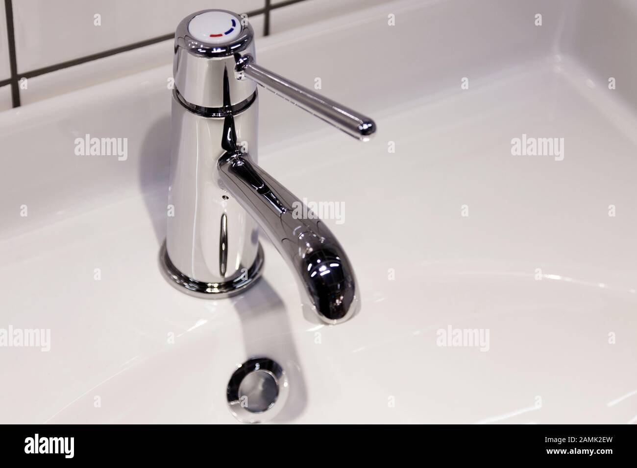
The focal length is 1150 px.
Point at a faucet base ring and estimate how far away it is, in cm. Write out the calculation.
Position in the image: (209, 286)
Edge pixels: (161, 273), (256, 280)
Apparent size = √((256 − 161)² + (280 − 273)²) = 95 px
Physical size ≈ 5.3 cm
Depth = focal length × physical size / apparent size = 1150 × 5.3 / 95 = 64.2 cm
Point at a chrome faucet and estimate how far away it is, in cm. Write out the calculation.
Position in the image: (236, 177)
Edge pixels: (198, 12), (323, 320)
Apparent size = √((323 − 198)² + (320 − 12)²) = 332 px
Physical size ≈ 16.1 cm
Depth = focal length × physical size / apparent size = 1150 × 16.1 / 332 = 55.8 cm
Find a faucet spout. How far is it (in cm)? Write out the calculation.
Position in the image: (295, 237)
Edge pixels: (227, 152), (354, 314)
Apparent size = √((354 − 227)² + (314 − 152)²) = 206 px
Physical size ≈ 9.5 cm
Depth = focal length × physical size / apparent size = 1150 × 9.5 / 206 = 53.0 cm
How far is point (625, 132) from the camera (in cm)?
74.1
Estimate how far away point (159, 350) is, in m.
0.619
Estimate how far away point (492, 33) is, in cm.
74.2
